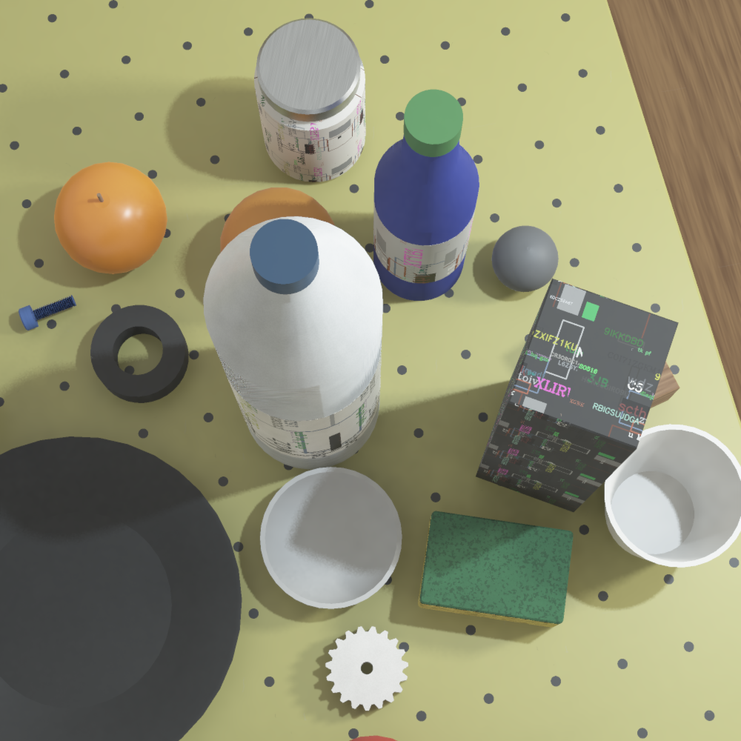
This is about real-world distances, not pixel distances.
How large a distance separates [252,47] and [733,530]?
455mm

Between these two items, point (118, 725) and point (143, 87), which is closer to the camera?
point (118, 725)

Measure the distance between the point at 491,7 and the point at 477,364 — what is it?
0.254 metres

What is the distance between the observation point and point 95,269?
0.922 m

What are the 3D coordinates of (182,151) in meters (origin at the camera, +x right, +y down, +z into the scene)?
(-0.127, -0.147, 0.977)

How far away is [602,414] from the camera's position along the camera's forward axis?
706mm

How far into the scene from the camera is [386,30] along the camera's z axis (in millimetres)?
998

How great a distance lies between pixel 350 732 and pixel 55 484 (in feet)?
0.788

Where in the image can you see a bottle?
[299,338]

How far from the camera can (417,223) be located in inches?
32.00

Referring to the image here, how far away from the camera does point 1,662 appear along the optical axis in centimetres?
89.5

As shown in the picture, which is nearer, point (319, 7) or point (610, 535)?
point (610, 535)

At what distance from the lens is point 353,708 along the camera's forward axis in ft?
2.876

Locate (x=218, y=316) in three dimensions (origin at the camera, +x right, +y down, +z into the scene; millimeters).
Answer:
(-73, -26, 695)

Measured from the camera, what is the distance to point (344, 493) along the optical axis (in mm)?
913

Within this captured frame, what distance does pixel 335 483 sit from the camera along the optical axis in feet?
2.983

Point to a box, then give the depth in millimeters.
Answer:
[576,396], 708 millimeters

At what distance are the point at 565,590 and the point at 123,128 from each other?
42.5 centimetres

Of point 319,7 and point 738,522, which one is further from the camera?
point 319,7
